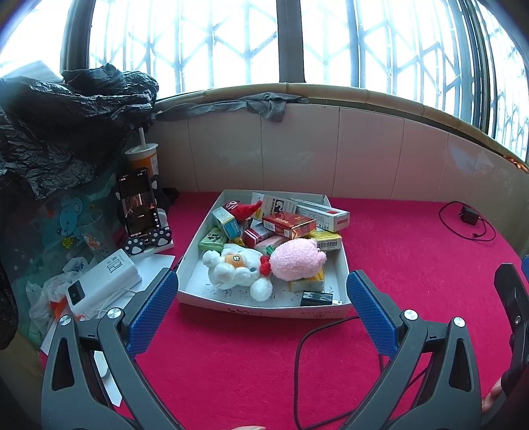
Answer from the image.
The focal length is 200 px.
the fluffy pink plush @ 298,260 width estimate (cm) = 7.9
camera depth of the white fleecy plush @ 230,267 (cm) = 26.1
